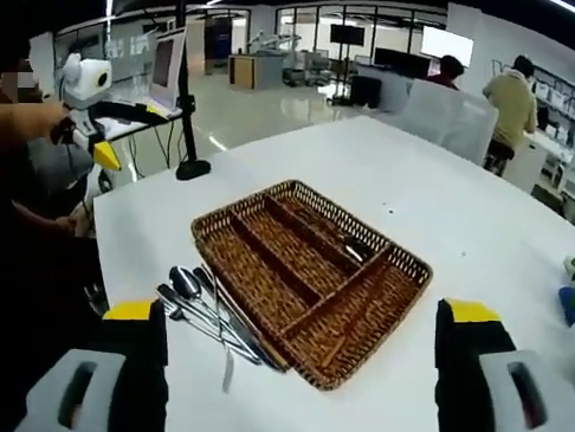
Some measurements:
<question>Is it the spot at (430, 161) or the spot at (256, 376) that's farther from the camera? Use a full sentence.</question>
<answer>Between the spot at (430, 161) and the spot at (256, 376), the object deeper in the scene is the spot at (430, 161).</answer>
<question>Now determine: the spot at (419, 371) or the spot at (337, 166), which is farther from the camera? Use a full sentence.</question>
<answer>Of the two, the spot at (419, 371) and the spot at (337, 166), the farther is the spot at (337, 166).</answer>
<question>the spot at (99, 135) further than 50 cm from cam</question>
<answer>No.</answer>
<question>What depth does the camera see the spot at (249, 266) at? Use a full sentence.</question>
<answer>Along the camera's viewing axis, the spot at (249, 266) is 41.6 cm out.</answer>
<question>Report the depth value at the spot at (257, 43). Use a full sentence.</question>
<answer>Relative to the camera, the spot at (257, 43) sits at a depth of 476.4 cm.</answer>
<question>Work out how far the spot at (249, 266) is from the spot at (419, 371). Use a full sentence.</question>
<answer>The 3D distance between the spot at (249, 266) and the spot at (419, 371) comes to 31.9 cm.</answer>
